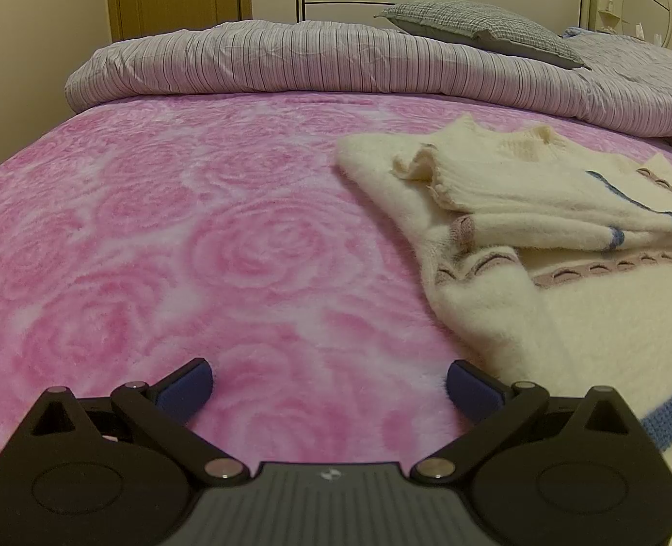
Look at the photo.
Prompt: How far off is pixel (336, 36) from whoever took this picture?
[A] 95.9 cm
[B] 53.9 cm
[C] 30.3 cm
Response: B

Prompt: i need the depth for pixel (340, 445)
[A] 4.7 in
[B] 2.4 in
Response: A

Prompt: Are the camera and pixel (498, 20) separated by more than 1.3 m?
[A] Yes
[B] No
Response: B

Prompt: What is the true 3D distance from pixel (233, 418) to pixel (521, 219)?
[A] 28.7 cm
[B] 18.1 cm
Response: B

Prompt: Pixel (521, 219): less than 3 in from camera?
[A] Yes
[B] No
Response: B

